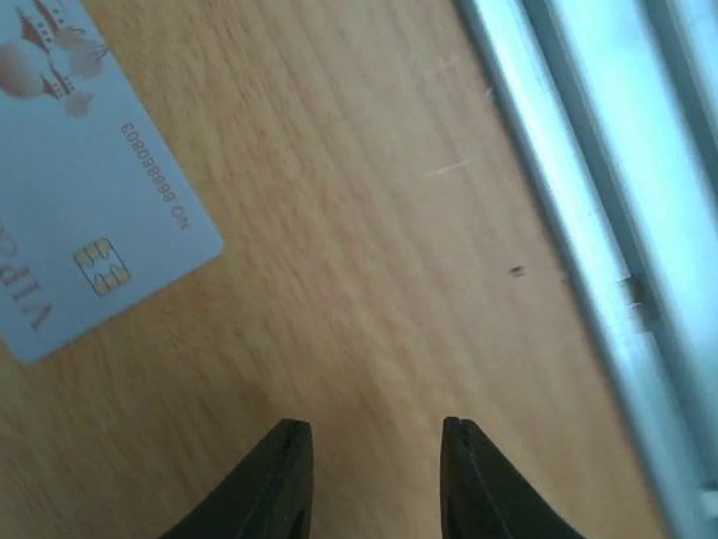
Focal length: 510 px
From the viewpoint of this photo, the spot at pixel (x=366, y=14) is twelve centimetres away.
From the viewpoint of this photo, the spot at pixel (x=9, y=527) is twelve centimetres away.
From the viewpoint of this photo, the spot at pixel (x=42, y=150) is eleven centimetres away.
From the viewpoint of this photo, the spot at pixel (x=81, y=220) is twelve centimetres away.
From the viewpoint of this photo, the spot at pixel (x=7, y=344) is twelve centimetres away.
